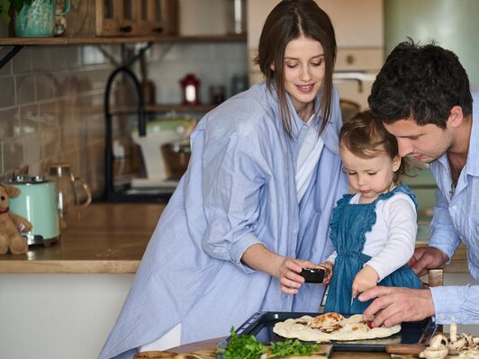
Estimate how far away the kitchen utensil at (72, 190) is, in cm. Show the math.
Edges: (63, 163), (78, 216)
Actual size ≈ 17.0 cm
Size in pixels = √((78 − 63)² + (216 − 163)²) = 55 px
Focal length ≈ 1310 px
Depth = focal length × actual size ÷ size in pixels = 1310 × 17.0 ÷ 55 = 404.9 cm
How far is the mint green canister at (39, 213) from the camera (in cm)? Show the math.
Edges: (34, 176), (34, 245)
Actual size ≈ 19.2 cm
Size in pixels = 245 − 176 = 69 px
Depth = focal length × actual size ÷ size in pixels = 1310 × 19.2 ÷ 69 = 364.5 cm
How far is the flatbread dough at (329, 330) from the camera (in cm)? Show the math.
Edges: (272, 331), (398, 325)
Actual size ≈ 26.5 cm
Size in pixels = √((398 − 272)² + (331 − 325)²) = 126 px
Depth = focal length × actual size ÷ size in pixels = 1310 × 26.5 ÷ 126 = 275.5 cm
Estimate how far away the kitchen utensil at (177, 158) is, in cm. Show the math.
Edges: (175, 142), (175, 180)
Actual size ≈ 15.4 cm
Size in pixels = 180 − 142 = 38 px
Depth = focal length × actual size ÷ size in pixels = 1310 × 15.4 ÷ 38 = 530.9 cm
